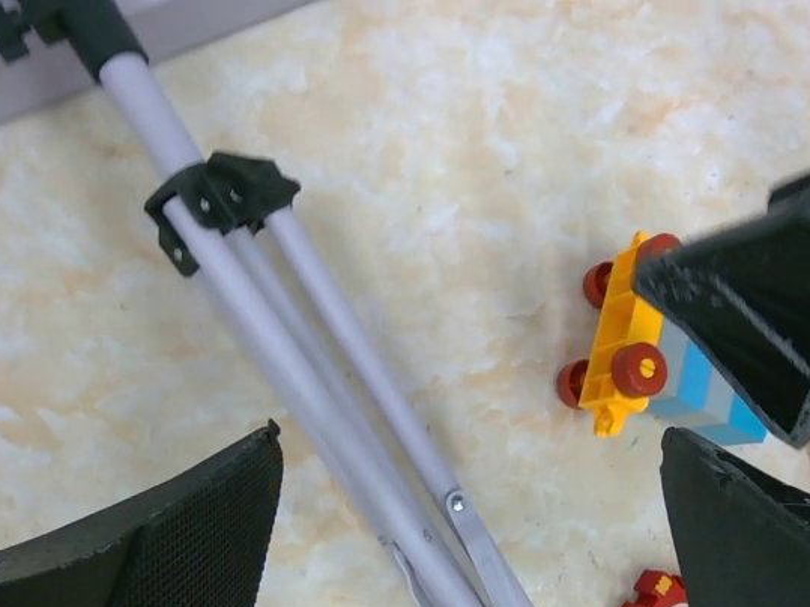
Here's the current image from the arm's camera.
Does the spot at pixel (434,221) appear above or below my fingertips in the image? In the image, the spot at pixel (434,221) is above the fingertips.
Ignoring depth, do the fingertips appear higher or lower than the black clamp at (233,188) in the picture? The fingertips are lower in the picture.
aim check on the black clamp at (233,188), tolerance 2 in No.
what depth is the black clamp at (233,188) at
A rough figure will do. About 10 in from the camera.
